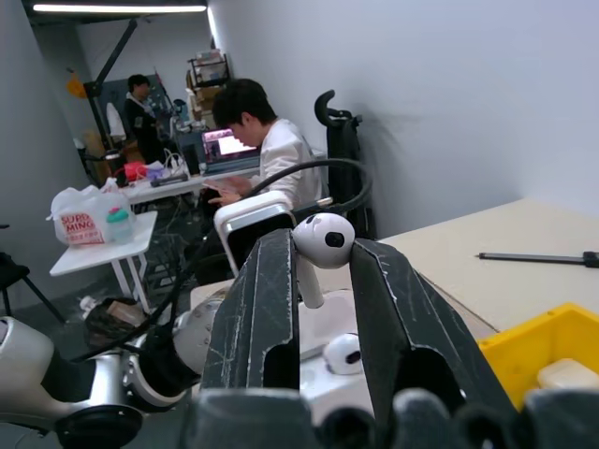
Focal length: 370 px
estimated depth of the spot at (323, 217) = 10.1cm
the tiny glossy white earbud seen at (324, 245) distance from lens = 9.8cm
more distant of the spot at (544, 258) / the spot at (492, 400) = the spot at (544, 258)
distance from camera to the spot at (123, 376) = 31.6cm
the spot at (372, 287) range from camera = 7.7cm
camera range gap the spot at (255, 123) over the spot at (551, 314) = 109.2cm
